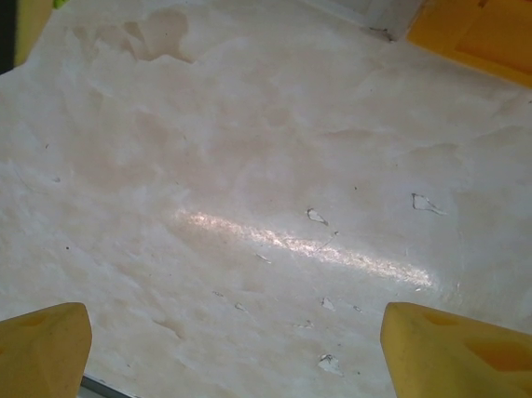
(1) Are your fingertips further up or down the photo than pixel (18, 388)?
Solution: Up
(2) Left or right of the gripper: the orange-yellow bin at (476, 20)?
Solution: Right
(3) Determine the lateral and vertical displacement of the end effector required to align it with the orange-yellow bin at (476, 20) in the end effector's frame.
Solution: Right 75 millimeters, then up 69 millimeters
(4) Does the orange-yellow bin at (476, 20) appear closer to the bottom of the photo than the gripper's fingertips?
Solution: No
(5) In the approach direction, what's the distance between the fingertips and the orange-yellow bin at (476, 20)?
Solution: 54 millimeters
